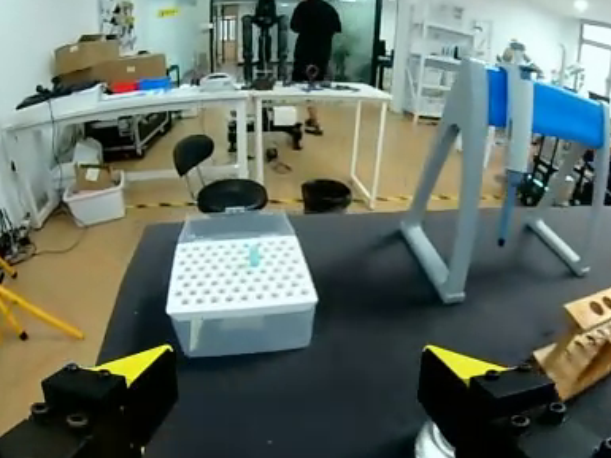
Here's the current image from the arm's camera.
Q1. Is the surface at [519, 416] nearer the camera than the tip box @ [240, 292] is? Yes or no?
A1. Yes

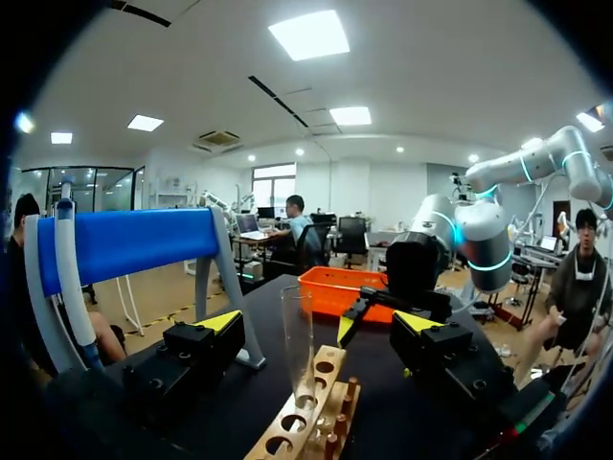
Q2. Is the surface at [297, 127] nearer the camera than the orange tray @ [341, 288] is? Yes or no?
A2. No

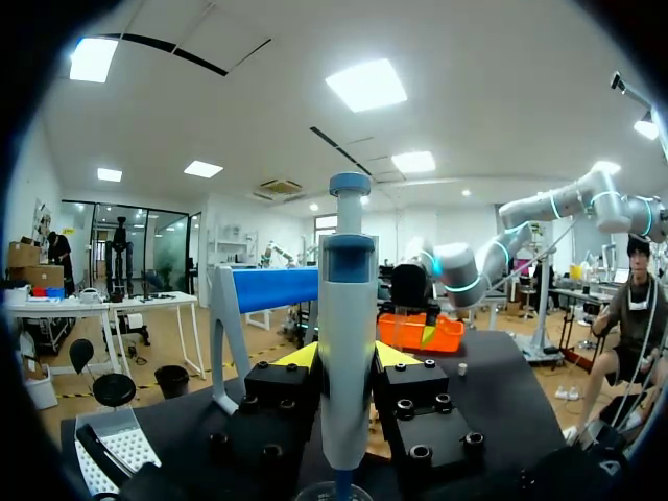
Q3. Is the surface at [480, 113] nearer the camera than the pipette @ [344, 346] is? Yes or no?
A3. No

